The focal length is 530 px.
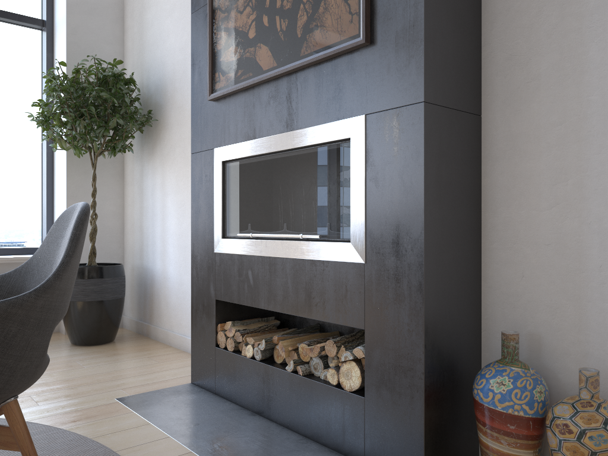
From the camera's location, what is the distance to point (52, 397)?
253 centimetres

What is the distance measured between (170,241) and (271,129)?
1719mm

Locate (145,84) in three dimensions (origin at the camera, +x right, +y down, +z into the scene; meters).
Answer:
(-1.20, -1.08, 3.98)

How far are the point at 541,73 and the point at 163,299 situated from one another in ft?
9.52

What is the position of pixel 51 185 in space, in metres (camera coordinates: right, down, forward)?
(-2.05, -0.34, 4.27)

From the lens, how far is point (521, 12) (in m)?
1.71

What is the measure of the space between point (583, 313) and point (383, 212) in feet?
2.20

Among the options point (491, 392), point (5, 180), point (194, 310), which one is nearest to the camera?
point (491, 392)

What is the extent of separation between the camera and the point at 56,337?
391 cm

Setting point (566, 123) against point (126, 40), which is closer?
point (566, 123)

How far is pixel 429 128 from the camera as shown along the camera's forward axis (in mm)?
1633

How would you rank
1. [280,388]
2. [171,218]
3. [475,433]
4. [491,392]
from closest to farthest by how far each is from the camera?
[491,392] < [475,433] < [280,388] < [171,218]

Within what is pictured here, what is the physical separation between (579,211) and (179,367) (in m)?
2.32

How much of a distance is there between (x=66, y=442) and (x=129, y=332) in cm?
218

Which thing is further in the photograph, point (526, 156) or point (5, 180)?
point (5, 180)

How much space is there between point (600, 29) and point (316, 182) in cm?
103

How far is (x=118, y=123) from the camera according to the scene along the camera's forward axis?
3.69 metres

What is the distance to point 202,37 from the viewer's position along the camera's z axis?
267cm

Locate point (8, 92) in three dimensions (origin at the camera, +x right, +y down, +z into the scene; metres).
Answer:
(-2.35, -1.07, 4.18)

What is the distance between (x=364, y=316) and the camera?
181cm

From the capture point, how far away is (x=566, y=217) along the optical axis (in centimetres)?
160

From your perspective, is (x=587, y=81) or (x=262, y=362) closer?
(x=587, y=81)

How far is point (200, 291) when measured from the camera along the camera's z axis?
2689mm
